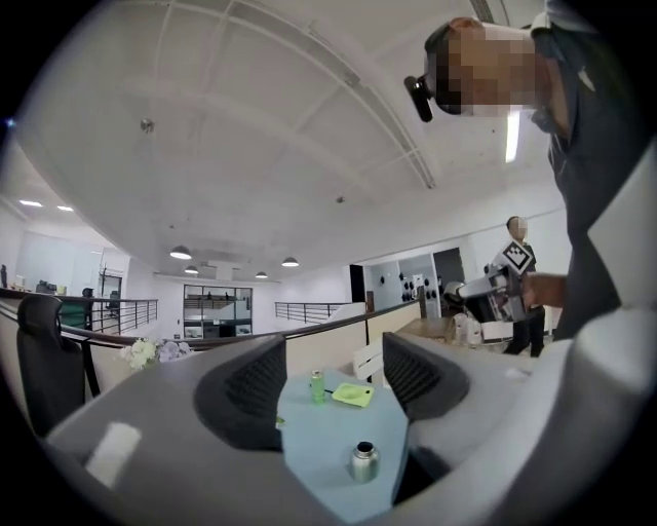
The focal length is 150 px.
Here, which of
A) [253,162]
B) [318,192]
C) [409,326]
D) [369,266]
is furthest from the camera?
[369,266]

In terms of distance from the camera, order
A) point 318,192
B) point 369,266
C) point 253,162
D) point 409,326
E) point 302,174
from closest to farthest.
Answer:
point 409,326
point 253,162
point 302,174
point 318,192
point 369,266

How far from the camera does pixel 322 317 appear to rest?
533.1 cm

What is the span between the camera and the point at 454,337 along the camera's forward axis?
8.853 feet

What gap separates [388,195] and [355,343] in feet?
12.346

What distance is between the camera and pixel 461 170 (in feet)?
7.828

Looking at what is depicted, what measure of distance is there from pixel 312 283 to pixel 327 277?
772 millimetres

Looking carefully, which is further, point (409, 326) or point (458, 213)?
point (458, 213)

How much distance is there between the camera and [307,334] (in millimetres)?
939

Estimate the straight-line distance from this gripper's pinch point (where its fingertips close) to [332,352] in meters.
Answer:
1.108

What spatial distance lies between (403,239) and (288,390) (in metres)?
3.703

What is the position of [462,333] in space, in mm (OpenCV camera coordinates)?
(3009, 1587, 2637)

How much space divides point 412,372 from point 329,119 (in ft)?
9.168

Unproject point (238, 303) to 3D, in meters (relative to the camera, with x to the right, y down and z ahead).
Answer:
(-3.817, 1.737, 5.914)

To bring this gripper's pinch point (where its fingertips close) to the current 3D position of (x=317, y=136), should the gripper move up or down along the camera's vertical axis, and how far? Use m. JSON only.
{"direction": "up", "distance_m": 2.116}

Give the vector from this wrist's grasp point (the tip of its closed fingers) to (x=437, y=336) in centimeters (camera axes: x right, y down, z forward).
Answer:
(116.6, 73.9, 125.1)

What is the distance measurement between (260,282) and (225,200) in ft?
13.708

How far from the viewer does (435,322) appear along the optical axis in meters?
1.973

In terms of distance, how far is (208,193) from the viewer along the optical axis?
9.424ft

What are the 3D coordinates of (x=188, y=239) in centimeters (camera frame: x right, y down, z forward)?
(-487.8, -80.2, 425.8)

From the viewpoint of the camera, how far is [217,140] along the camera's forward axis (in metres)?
1.817

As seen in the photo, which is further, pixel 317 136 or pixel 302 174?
pixel 302 174

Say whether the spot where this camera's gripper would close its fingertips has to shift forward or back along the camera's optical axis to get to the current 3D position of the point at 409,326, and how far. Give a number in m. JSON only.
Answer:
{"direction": "forward", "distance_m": 1.807}

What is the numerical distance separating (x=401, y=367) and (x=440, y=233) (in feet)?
12.251

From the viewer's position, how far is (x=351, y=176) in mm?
2979

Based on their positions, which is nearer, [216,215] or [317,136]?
[317,136]

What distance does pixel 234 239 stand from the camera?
5.049 metres
